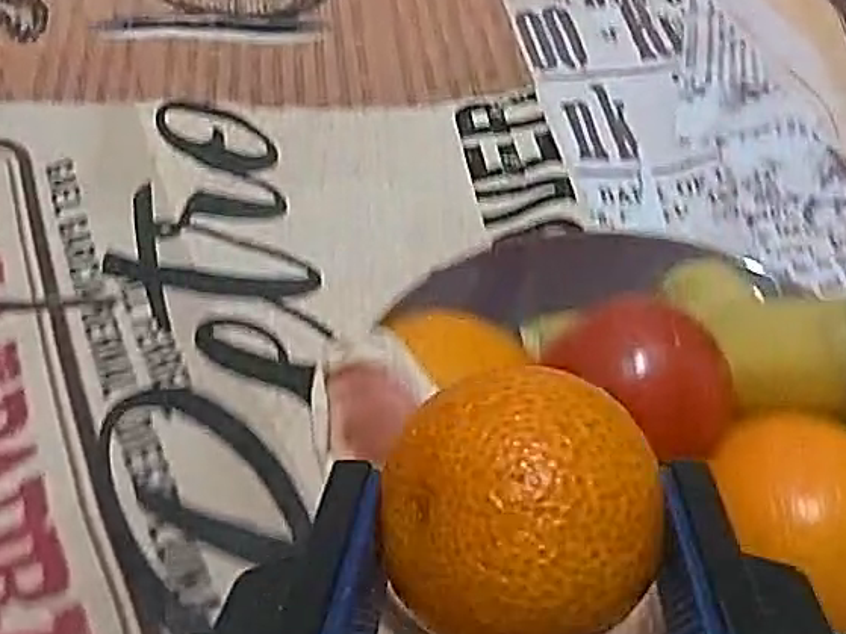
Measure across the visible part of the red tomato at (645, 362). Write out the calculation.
Actual span ≈ 4.5 cm
Endpoints: (586, 313), (726, 429)
Span in pixels = √((726 - 586)² + (429 - 313)²) = 182 px
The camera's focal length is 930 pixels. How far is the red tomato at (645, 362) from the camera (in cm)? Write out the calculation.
Distance = focal length · actual span / span in pixels = 930 · 4.5 / 182 = 23.0 cm
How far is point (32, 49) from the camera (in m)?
0.416
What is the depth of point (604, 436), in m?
0.110
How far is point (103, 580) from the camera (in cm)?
23.0
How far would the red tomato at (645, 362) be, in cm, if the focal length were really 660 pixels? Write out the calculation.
Distance = focal length · actual span / span in pixels = 660 · 4.5 / 182 = 16.3 cm
